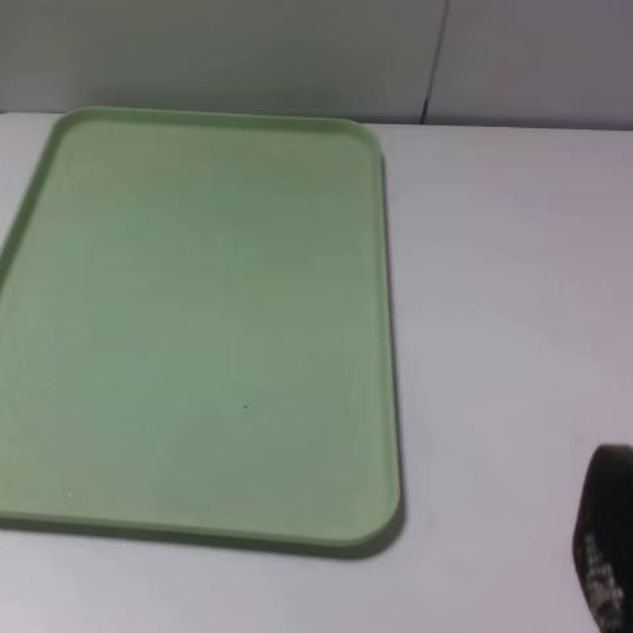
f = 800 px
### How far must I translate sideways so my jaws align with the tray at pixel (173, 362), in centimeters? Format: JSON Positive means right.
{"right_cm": -2.9}

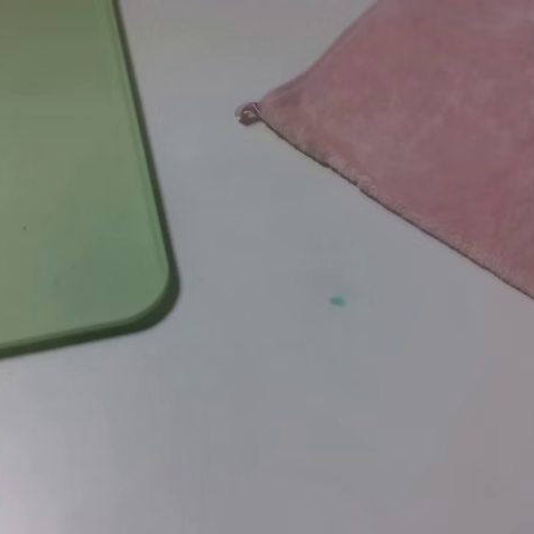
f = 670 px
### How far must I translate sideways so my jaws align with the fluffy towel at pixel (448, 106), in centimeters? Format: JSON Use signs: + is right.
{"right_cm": 15.3}

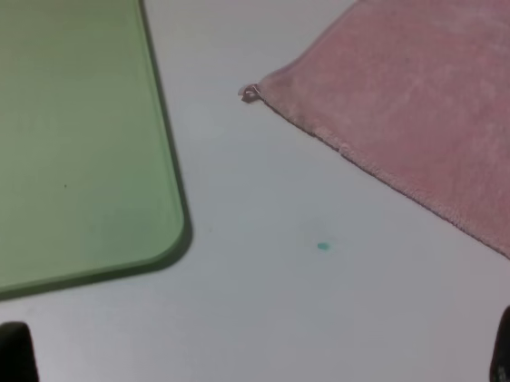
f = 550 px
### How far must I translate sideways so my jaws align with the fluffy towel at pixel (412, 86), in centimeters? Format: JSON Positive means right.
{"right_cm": 15.3}

